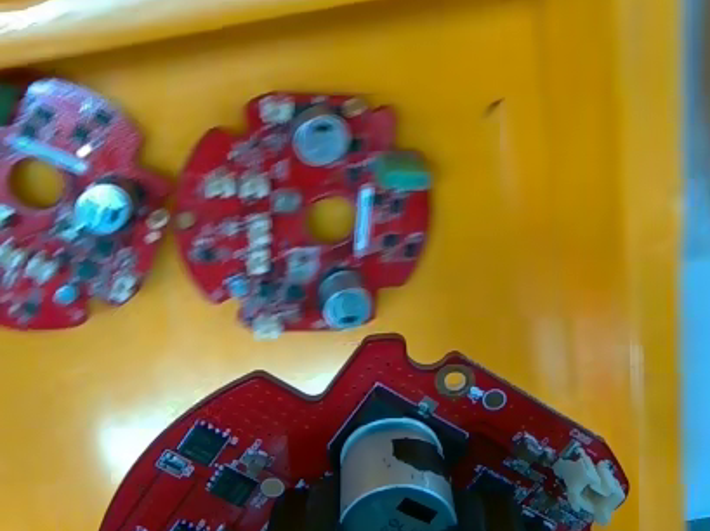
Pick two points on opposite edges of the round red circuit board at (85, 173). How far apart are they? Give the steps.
True size ≈ 8.2 cm
Endpoints: (85, 89), (85, 320)
Apparent size = 320 - 89 = 231 px
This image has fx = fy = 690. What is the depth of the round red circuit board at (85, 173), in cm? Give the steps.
Distance from the camera = focal length · true size / apparent size = 690 · 8.2 / 231 = 24.5 cm
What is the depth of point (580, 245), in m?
0.237
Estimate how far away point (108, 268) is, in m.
0.241
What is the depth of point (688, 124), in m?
0.244
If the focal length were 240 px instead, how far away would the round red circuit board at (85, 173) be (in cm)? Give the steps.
Distance from the camera = focal length · true size / apparent size = 240 · 8.2 / 231 = 8.5 cm
